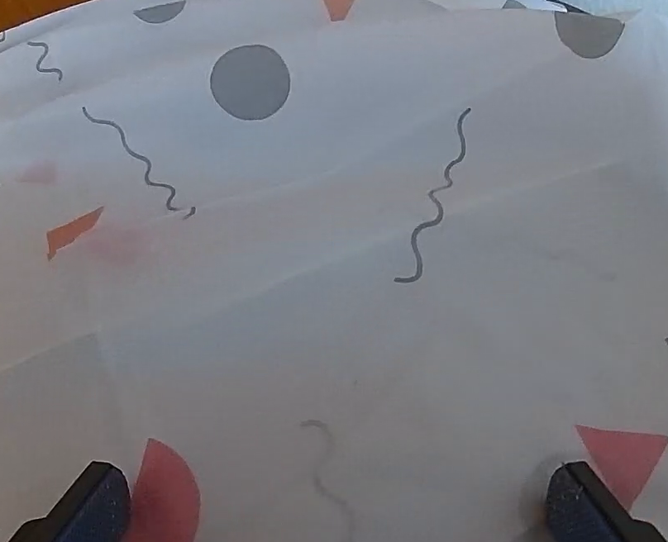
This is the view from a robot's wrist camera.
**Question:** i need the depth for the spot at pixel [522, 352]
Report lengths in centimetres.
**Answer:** 13.3 centimetres

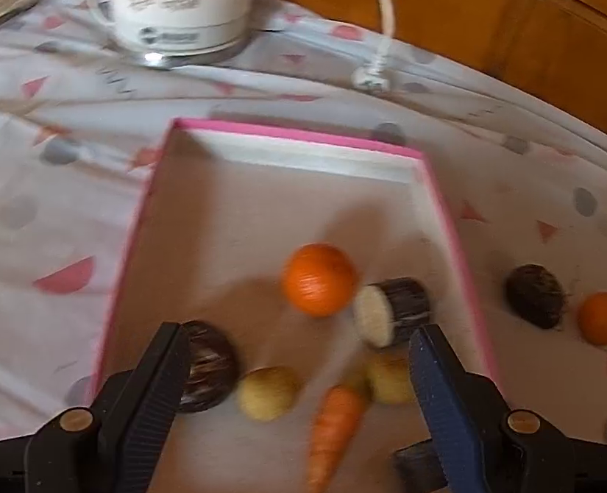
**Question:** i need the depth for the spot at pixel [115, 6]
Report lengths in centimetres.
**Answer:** 37.3 centimetres

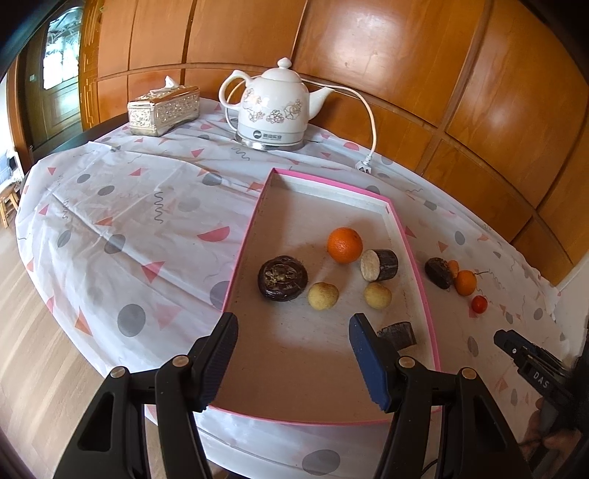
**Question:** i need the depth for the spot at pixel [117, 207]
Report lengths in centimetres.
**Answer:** 23.8 centimetres

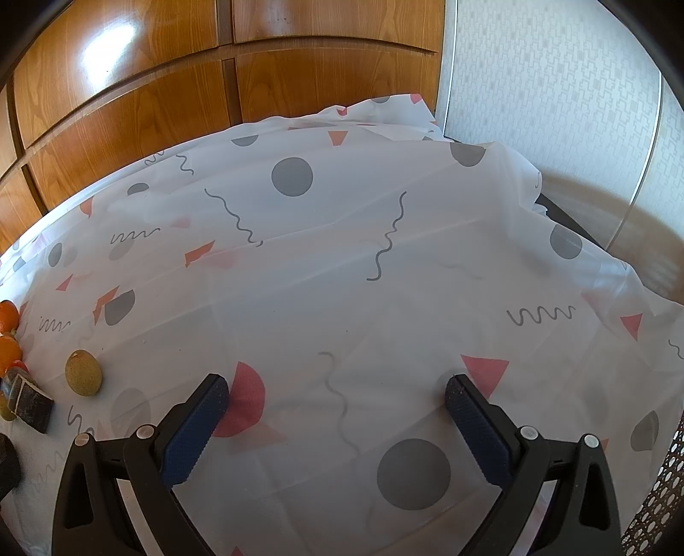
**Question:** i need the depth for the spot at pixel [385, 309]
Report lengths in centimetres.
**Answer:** 13.7 centimetres

